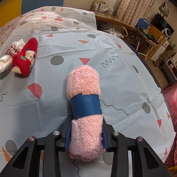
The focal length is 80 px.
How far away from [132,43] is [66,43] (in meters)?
1.551

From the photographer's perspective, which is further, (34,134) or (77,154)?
(34,134)

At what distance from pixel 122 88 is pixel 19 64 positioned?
0.676 feet

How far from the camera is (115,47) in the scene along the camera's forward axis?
0.805ft

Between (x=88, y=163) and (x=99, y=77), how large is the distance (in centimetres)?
15.8

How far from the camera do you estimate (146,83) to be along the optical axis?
0.202 m

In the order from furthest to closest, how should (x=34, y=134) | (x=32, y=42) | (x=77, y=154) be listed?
(x=32, y=42) → (x=34, y=134) → (x=77, y=154)

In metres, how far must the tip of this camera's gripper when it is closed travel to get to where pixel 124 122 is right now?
0.070

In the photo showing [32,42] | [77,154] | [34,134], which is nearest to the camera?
[77,154]

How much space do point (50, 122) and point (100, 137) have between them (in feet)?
0.252

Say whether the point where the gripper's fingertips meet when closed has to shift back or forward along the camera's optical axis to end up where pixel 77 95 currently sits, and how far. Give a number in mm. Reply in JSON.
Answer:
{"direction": "back", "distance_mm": 22}

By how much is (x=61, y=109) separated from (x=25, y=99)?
69 mm

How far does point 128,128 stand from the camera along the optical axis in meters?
0.127

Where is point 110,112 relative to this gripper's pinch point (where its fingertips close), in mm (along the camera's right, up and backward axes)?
(41, 6, -11)

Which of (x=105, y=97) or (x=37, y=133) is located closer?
(x=37, y=133)

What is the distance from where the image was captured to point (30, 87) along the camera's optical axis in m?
0.127

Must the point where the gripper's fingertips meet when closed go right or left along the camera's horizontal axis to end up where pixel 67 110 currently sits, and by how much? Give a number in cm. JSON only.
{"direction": "left", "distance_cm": 2.8}

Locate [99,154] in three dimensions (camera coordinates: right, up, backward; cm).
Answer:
(1.3, -7.0, -6.9)

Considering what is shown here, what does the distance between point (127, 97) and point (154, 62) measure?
209.3cm

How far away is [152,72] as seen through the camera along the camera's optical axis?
0.256 meters

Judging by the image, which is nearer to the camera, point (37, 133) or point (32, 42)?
point (37, 133)

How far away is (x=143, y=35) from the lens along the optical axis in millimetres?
842

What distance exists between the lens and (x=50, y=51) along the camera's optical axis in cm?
18.0

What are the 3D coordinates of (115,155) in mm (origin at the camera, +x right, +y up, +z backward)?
(22, -51, -47)

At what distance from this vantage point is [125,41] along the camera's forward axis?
32.0cm

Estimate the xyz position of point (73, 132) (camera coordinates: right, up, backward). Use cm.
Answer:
(-1.7, -4.9, -8.3)

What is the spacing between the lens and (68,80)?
0.122 m
